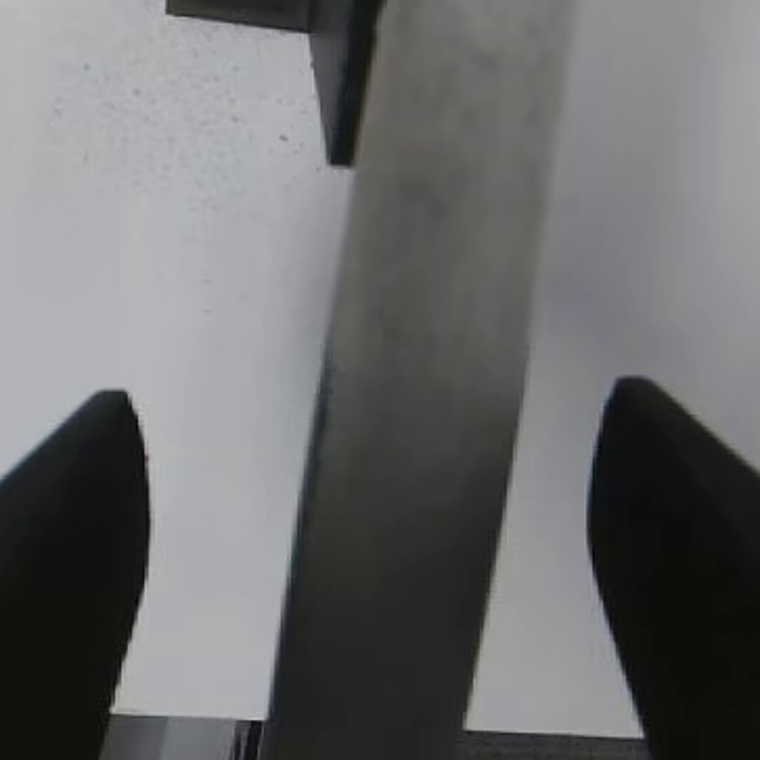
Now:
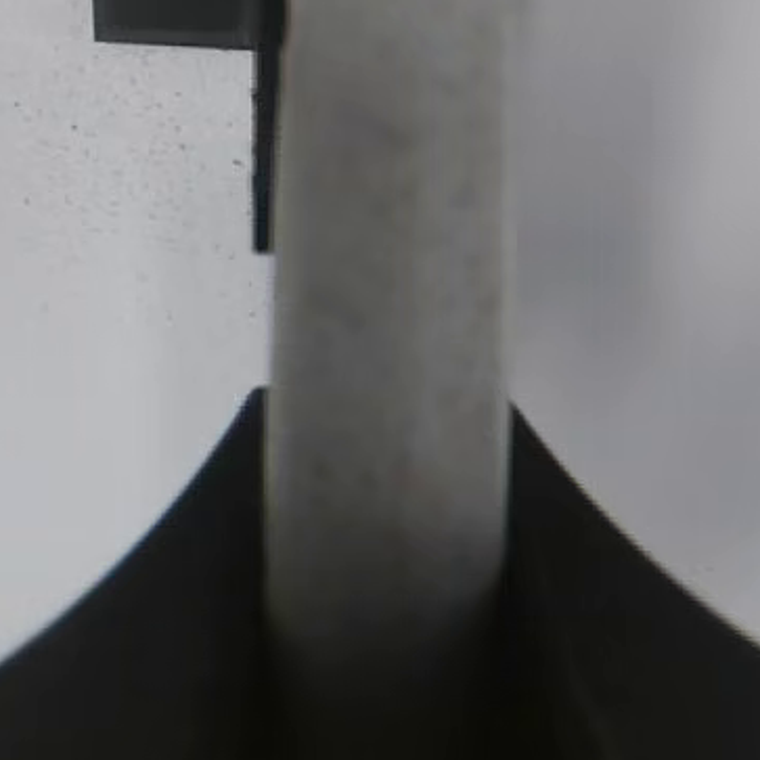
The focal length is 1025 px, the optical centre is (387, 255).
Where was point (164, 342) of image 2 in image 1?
[198, 302]
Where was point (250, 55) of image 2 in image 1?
[305, 37]
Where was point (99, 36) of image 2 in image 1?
[170, 10]
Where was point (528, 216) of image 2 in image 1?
[546, 212]
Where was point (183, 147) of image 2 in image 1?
[234, 120]
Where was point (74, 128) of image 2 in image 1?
[137, 94]
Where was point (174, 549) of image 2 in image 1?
on the gripper
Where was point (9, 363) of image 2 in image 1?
[53, 309]
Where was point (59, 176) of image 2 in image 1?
[118, 137]
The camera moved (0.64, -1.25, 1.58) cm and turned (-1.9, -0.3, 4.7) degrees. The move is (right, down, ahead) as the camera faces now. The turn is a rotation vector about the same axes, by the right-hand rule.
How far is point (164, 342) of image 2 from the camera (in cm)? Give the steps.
In image 1: (198, 302)
Lens distortion: small
Without the rotation = (198, 302) rotated by (1.9, 0.3, -4.7) degrees = (207, 283)
Disparity in y = 283 - 342 = -59 px
Pixels from centre = 283 - 255 = 28 px
Depth = (focal length * move down - pixels from centre * move ahead) / disparity = (1025 * (-1.25) - 28 * 1.58) / (-59) = (-1281.25 - 44.24) / (-59) = -1325.49 / (-59) = 22.5 cm
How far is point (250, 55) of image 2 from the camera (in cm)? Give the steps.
In image 1: (305, 37)
Lens distortion: small
Without the rotation = (305, 37) rotated by (1.9, 0.3, -4.7) degrees = (291, 9)
Disparity in y = 9 - 55 = -46 px
Pixels from centre = 9 - 255 = -246 px
Depth = (focal length * move down - pixels from centre * move ahead) / disparity = (1025 * (-1.25) - (-246) * 1.58) / (-46) = (-1281.25 - (-388.68)) / (-46) = -892.57 / (-46) = 19.4 cm
